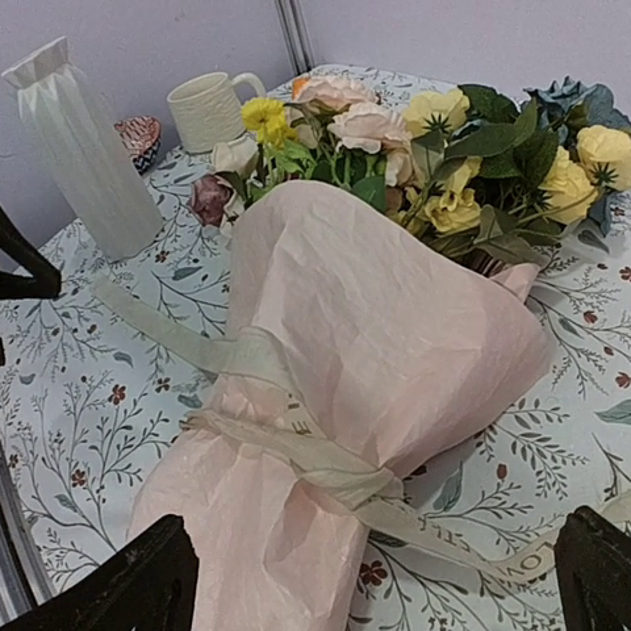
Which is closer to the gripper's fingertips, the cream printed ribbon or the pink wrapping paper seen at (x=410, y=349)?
the cream printed ribbon
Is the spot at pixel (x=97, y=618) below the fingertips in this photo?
yes
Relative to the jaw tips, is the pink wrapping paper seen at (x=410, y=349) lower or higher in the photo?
higher
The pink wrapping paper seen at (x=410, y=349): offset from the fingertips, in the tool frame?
2.1 cm right / 3.1 cm down / 14.2 cm forward
